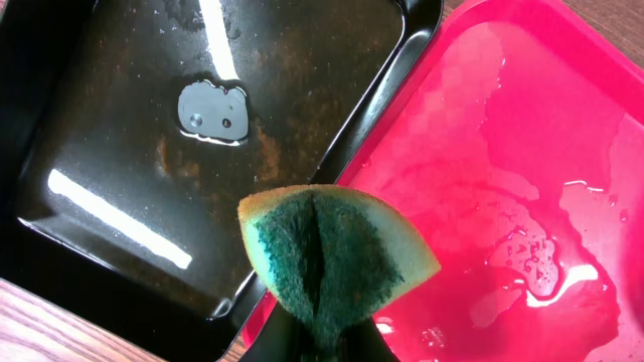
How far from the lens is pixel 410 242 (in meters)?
0.08

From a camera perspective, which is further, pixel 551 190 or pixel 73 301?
pixel 551 190

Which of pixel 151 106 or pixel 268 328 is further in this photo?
pixel 151 106

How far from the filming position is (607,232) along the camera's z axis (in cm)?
23.0

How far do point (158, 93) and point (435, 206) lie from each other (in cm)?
19.8

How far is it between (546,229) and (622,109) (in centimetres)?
9.1

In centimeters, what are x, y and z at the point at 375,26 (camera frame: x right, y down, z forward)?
(3.3, -9.6, 20.0)

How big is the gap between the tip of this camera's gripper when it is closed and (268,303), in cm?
15.8

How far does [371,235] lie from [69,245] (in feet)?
0.82

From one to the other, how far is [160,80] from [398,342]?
0.823 feet

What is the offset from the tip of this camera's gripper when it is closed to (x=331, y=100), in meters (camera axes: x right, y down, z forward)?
(0.007, -0.086, 0.114)

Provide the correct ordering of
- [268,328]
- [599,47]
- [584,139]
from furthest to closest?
[584,139], [599,47], [268,328]

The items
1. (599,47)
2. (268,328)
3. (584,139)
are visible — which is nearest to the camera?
(268,328)

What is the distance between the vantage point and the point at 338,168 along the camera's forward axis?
0.20m

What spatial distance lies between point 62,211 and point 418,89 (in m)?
0.26

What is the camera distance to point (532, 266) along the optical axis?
0.23 meters

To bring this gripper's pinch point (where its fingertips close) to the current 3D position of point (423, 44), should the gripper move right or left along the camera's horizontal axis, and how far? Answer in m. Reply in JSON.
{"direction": "right", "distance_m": 0.055}

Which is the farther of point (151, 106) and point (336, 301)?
point (151, 106)

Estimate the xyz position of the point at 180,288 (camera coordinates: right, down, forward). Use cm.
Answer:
(-10.4, 7.7, 23.7)

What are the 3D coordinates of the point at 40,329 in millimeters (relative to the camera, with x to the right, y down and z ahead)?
(-217, 114, 249)

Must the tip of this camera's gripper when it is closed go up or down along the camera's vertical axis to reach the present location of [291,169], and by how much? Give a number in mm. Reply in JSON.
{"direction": "up", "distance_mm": 42}

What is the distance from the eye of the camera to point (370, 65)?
0.20 metres

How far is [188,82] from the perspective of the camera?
207 mm

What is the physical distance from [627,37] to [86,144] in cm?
35.7

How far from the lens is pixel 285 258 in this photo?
0.07 metres

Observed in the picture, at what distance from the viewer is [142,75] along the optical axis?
207mm

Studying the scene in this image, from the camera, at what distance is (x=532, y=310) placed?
243mm
